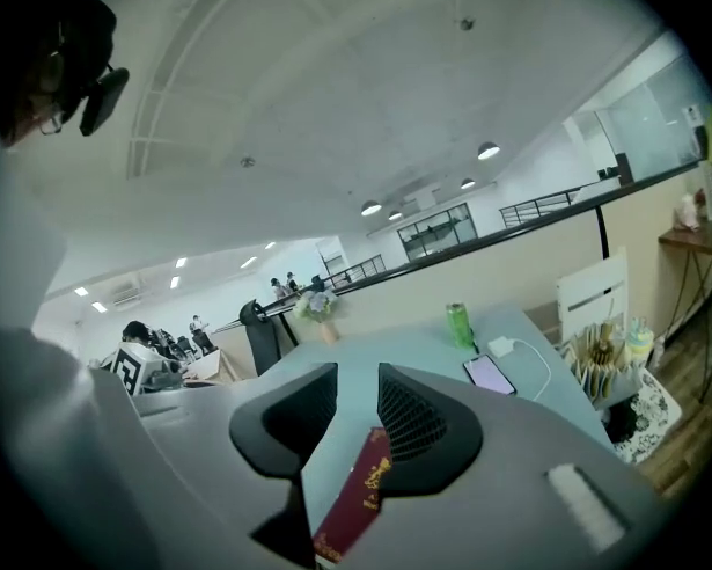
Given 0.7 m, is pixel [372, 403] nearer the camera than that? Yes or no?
Yes.
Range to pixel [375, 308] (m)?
It's about 0.85 m away.
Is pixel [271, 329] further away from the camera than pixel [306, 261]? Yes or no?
No.
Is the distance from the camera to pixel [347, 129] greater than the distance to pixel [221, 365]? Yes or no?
Yes.
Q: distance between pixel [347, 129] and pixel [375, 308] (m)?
Estimated: 3.40 m.
